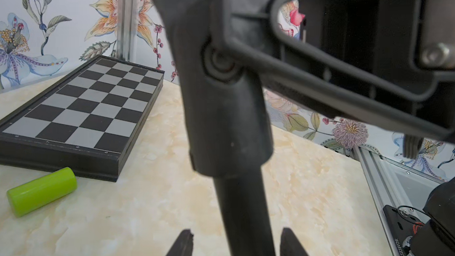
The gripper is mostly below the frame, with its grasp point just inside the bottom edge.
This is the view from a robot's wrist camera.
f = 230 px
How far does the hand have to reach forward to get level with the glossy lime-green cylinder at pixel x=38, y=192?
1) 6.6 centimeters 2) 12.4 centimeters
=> 2) 12.4 centimeters
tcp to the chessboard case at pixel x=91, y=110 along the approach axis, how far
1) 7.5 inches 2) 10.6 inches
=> 2) 10.6 inches
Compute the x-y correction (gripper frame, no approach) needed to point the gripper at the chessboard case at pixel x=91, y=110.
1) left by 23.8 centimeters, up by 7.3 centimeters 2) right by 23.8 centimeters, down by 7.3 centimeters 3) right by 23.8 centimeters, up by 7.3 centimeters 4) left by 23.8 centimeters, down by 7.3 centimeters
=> 4) left by 23.8 centimeters, down by 7.3 centimeters
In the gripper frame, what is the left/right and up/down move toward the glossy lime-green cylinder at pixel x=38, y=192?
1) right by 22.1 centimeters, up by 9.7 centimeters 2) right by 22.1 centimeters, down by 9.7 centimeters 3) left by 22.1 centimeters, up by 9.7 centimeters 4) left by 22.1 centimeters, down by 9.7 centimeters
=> 4) left by 22.1 centimeters, down by 9.7 centimeters
